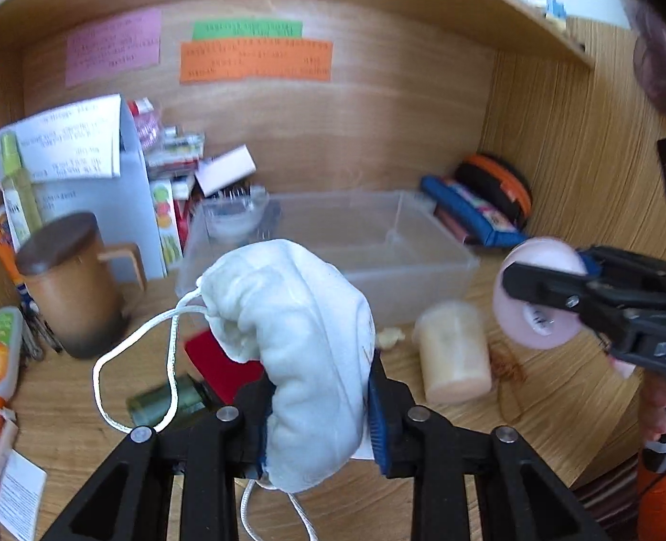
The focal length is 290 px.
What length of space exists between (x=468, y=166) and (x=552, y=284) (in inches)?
16.45

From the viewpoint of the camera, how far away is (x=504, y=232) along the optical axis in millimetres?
381

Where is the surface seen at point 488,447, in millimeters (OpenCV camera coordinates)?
(44, 49, 63)

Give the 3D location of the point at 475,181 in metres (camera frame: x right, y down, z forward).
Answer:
(0.240, -0.152, 0.439)

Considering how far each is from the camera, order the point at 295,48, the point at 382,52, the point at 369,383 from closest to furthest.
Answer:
1. the point at 369,383
2. the point at 295,48
3. the point at 382,52

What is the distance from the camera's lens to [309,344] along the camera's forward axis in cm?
8.3

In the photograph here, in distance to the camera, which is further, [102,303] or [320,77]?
[320,77]

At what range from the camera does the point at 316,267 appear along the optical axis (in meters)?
0.11

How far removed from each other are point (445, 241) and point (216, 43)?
37.4 cm

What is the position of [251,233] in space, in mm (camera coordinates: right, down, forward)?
(-100, -46, 350)

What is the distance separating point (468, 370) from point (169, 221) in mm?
319

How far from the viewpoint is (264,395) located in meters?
0.08

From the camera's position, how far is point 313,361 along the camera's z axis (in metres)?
0.08

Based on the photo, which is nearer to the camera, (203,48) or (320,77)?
(203,48)

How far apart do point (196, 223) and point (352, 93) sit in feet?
0.98

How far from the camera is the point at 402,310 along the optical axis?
0.27 metres

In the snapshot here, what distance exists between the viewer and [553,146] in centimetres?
33.6

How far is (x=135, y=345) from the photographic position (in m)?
0.22

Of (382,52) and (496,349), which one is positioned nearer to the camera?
(496,349)

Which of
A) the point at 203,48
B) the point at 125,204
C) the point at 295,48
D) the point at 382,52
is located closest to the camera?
the point at 125,204

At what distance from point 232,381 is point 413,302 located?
0.17 metres

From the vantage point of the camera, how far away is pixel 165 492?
2.06 inches

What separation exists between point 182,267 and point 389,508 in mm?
231
